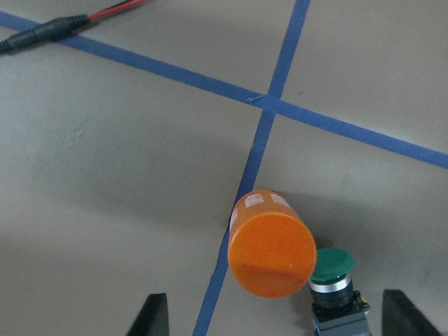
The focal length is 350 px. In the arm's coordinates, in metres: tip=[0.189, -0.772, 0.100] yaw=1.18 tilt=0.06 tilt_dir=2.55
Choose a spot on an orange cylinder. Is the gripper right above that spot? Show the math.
Orange cylinder: at (271, 249)
Going straight down, the gripper lands at: (268, 282)
Gap right in the picture ≈ 0.002 m
Gap up in the picture ≈ 0.017 m
Picture right, in the arm's axes = (cos(yaw), sin(yaw)) = (cos(1.18), sin(1.18)) = (0.381, 0.925)
Picture up, in the arm's axes = (-sin(yaw), cos(yaw)) = (-0.925, 0.381)
Move = gap right · picture right + gap up · picture up = 0.002 · (0.381, 0.925) + 0.017 · (-0.925, 0.381) = (-0.015, 0.008) m
New position = tip + move = (0.189, -0.772) + (-0.015, 0.008) = (0.174, -0.764) m
Length of the move = √((-0.015)² + 0.008²) = 0.017 m
Lined up (within 0.02 m)? 0.017 < 0.02, so yes
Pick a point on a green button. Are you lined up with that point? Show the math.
Green button: at (336, 262)
Going straight down, the gripper lands at: (268, 282)
Gap right in the picture ≈ 0.048 m
Gap up in the picture ≈ -0.007 m (measured parallel to the ground, though from here the point appears above the landing spot)
Picture right, in the arm's axes = (cos(yaw), sin(yaw)) = (cos(1.18), sin(1.18)) = (0.381, 0.925)
Picture up, in the arm's axes = (-sin(yaw), cos(yaw)) = (-0.925, 0.381)
Move = gap right · picture right + gap up · picture up = 0.048 · (0.381, 0.925) + (-0.007) · (-0.925, 0.381) = (0.025, 0.042) m
New position = tip + move = (0.189, -0.772) + (0.025, 0.042) = (0.214, -0.730) m
Length of the move = √(0.025² + 0.042²) = 0.049 m
Lined up (within 0.02 m)? 0.049 ≥ 0.02, so no
